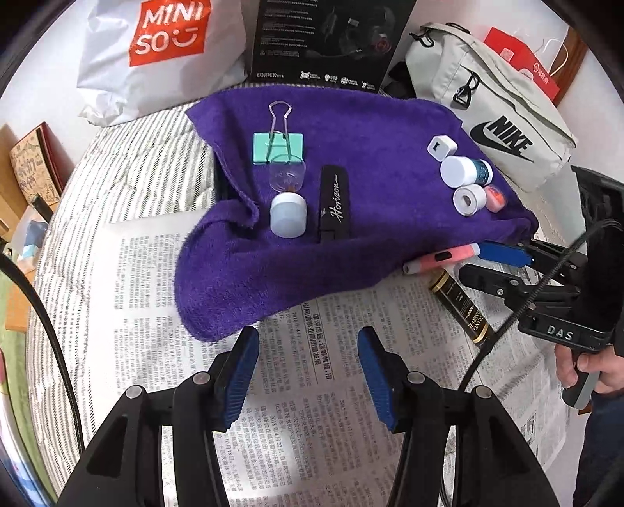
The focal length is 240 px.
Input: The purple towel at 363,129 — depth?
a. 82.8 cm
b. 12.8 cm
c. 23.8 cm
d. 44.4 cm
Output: c. 23.8 cm
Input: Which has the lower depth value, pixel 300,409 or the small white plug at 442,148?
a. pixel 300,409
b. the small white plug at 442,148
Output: a. pixel 300,409
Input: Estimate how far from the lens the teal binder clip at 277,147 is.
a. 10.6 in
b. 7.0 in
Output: b. 7.0 in
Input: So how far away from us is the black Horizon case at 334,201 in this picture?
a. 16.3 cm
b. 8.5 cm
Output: a. 16.3 cm
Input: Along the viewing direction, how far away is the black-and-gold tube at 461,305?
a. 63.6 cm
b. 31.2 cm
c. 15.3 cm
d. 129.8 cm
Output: c. 15.3 cm
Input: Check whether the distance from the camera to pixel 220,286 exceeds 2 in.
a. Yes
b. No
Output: a. Yes
